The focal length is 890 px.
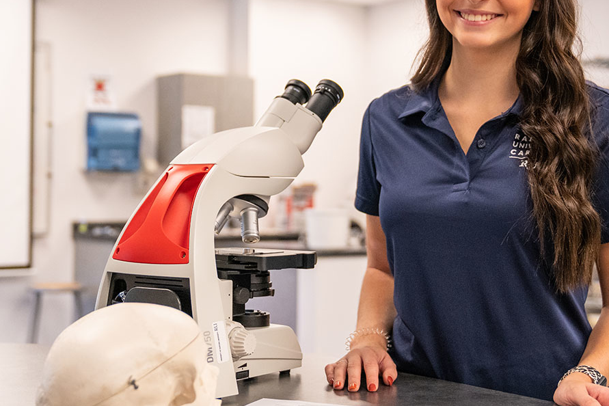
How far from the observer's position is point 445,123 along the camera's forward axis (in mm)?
1450

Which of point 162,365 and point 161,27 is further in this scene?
point 161,27

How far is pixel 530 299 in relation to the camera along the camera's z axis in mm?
1385

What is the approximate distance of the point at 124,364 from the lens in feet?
3.05

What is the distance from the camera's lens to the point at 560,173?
4.32 feet

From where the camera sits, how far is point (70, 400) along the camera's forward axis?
92 centimetres

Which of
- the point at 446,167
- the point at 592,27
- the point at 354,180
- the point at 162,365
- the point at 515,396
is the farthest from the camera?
the point at 354,180

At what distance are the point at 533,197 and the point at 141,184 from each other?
458 cm

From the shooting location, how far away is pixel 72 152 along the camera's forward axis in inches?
215

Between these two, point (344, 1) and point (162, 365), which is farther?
point (344, 1)

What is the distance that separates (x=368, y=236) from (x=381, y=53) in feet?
16.3

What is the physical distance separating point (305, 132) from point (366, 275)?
33 centimetres

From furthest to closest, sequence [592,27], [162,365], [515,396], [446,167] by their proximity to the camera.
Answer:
[592,27] > [446,167] > [515,396] > [162,365]

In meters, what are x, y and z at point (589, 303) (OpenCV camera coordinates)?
(1.55, 0.54, 4.80)

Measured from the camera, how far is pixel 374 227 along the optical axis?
1.58m

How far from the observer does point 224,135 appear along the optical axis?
1.32 m

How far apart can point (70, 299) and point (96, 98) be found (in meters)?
1.24

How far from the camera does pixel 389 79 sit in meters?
6.39

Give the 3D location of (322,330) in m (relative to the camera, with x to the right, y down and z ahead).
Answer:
(0.09, 0.63, 4.42)

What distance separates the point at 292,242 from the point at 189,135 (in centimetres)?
97

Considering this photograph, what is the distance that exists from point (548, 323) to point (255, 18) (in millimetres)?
4826

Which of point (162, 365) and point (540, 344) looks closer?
point (162, 365)

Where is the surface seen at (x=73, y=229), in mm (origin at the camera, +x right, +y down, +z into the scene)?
(-1413, 160, 5466)
